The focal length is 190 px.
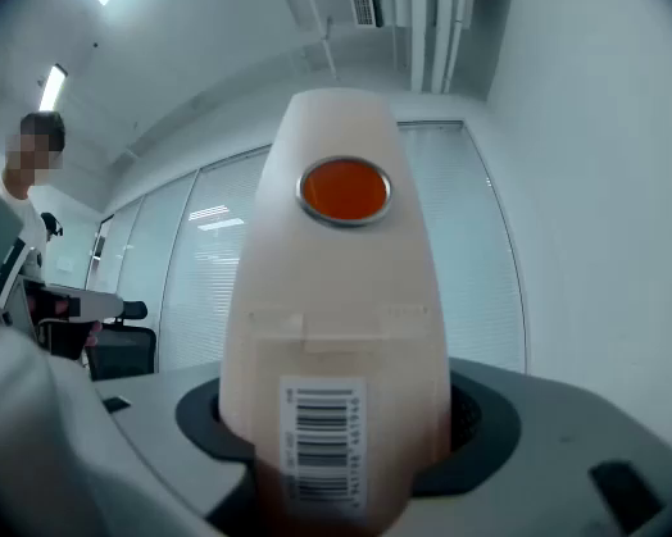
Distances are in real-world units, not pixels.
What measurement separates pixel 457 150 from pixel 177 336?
228.7cm

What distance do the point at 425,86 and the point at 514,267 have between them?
1506 millimetres

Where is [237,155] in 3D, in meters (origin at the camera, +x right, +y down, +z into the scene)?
(-0.875, -0.985, 1.453)

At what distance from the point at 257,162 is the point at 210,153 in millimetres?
750

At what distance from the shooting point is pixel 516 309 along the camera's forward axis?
71.3 cm

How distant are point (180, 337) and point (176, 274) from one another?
49.2cm

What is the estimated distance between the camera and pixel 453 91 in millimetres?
1083

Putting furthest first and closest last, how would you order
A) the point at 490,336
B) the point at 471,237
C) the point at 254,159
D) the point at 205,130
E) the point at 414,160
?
1. the point at 205,130
2. the point at 254,159
3. the point at 414,160
4. the point at 471,237
5. the point at 490,336

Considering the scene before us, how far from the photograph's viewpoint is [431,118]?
41.97 inches

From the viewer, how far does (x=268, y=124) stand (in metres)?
1.460

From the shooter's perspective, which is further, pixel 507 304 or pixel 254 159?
pixel 254 159

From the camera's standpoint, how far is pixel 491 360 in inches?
27.26

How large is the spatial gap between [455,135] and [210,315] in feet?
6.602

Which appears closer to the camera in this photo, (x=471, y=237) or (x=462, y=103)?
(x=471, y=237)

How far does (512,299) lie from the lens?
0.729 meters

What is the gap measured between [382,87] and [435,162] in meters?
0.972

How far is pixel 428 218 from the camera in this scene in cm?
92.5

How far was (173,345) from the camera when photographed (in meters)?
1.140

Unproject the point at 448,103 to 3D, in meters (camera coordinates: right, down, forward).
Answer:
(0.865, -1.275, 1.067)

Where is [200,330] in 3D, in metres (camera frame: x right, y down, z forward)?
(-0.883, 0.410, 1.105)

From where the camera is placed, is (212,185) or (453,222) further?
(212,185)

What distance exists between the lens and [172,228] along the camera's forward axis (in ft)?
4.757

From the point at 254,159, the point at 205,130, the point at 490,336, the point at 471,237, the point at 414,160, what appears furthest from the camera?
the point at 205,130
